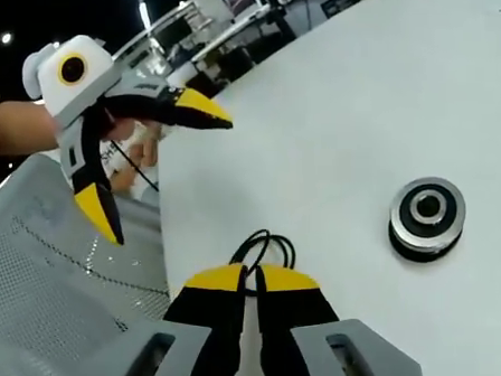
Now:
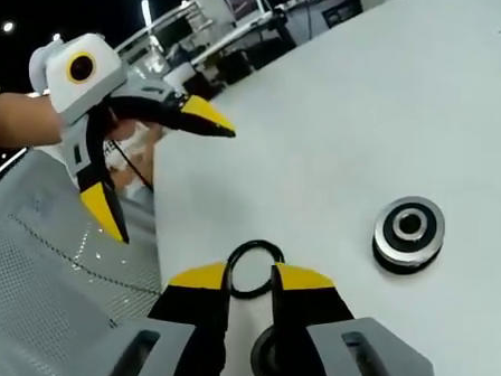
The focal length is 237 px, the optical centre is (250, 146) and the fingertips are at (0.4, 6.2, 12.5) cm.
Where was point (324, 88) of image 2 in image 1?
[327, 76]
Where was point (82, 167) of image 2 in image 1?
[76, 168]
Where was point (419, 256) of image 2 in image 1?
[439, 241]
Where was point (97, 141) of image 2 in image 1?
[93, 142]
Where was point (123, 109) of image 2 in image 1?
[118, 108]
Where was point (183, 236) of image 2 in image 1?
[189, 234]
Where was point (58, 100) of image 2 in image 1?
[52, 103]
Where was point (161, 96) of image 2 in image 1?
[155, 92]
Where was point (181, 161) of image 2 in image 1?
[183, 158]
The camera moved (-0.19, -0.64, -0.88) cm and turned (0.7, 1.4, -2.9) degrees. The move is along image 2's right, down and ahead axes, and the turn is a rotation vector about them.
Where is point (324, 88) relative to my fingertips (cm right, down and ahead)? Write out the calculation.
In image 1: (327, 76)
Lens distortion: small
With the camera's turn undone = (327, 76) rotated by (-0.7, -1.4, 2.9) degrees = (324, 83)
Parallax in y = 83 - 88 = -5 px, too small to triangulate
Depth by eye ≈ 31.3 cm
Right of the camera ≈ 10.3 cm
Down from the camera ≈ -8.1 cm
Offset = (right, down, depth) - fingertips = (10.3, -8.1, 31.3) - (0.4, 6.2, 12.5) = (9.9, -14.3, 18.8) cm
Is that point where the fingertips would close? no
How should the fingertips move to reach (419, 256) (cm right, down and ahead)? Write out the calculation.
In image 1: (439, 241)
Lens distortion: too large to triangulate
Depth by eye ≈ 8.5 cm
Right of the camera ≈ 8.3 cm
Down from the camera ≈ 5.3 cm
Offset = (right, down, depth) - fingertips = (8.3, 5.3, 8.5) - (0.4, 6.2, 12.5) = (7.9, -0.9, -4.0) cm
Is that point where the fingertips would close? no
